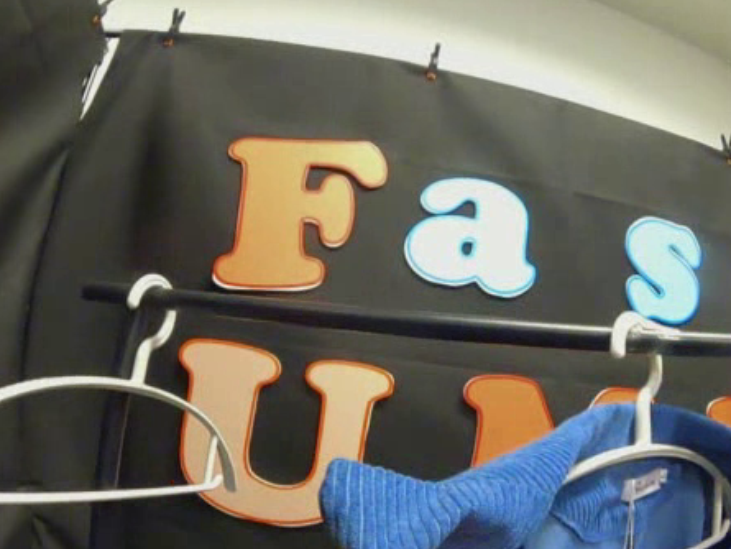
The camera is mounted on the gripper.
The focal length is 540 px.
* **more remote of point (84, 106) and the black rail @ (485, 324):** point (84, 106)
* **estimated depth of point (132, 28):** 39.8 in
* **more distant: point (680, 347) or point (137, 186):** point (137, 186)
* **depth offset point (712, 68) relative to point (358, 171):** 42.7 in
* **point (242, 411) observed depth:** 28.0 in
